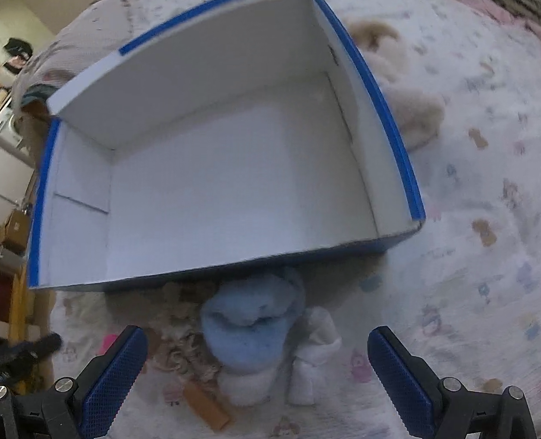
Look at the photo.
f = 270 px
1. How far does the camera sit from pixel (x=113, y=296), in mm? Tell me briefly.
The range from the camera to pixel (x=113, y=296) is 275 millimetres.
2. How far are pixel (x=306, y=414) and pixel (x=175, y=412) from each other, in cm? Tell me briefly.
The 3D distance between pixel (x=306, y=414) and pixel (x=175, y=412) comes to 12.7 centimetres.
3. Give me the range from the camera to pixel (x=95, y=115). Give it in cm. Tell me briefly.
From where the picture was taken, pixel (x=95, y=115) is about 27.1 centimetres away.
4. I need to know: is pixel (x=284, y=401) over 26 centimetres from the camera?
No.
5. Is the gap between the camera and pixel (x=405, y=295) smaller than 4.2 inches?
No.
